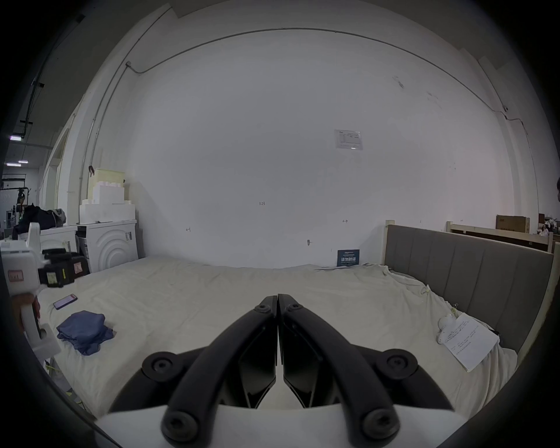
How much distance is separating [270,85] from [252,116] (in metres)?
0.371

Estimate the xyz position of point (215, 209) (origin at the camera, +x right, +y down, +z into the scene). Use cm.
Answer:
(-50.8, -11.7, 123.5)

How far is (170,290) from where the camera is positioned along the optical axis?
0.686 metres

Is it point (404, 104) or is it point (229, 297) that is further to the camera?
point (404, 104)

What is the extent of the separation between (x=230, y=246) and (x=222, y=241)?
80mm

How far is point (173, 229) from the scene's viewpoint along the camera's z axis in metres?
1.277

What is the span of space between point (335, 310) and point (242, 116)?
1475mm

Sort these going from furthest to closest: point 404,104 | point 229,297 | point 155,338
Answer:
point 404,104 → point 229,297 → point 155,338

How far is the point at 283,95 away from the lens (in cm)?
112.8

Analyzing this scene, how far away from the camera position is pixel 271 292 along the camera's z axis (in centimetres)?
76.7

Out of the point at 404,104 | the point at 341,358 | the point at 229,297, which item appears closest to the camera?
the point at 341,358

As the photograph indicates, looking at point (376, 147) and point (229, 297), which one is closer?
point (229, 297)

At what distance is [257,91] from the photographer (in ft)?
3.736

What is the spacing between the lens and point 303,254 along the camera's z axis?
1.207 metres

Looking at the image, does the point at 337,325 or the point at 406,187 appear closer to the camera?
the point at 337,325

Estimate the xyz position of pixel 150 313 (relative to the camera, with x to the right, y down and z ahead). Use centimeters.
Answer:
(-52.0, 35.6, 46.2)

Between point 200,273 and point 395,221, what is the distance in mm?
1510

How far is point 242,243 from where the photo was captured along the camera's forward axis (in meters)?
1.233

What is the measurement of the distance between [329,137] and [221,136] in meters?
0.872

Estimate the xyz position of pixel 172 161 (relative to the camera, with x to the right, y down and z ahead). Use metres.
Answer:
(-0.991, -0.580, 1.240)

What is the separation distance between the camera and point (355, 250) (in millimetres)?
1178

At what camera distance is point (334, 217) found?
3.863 feet

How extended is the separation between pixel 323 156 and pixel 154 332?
139.0 centimetres
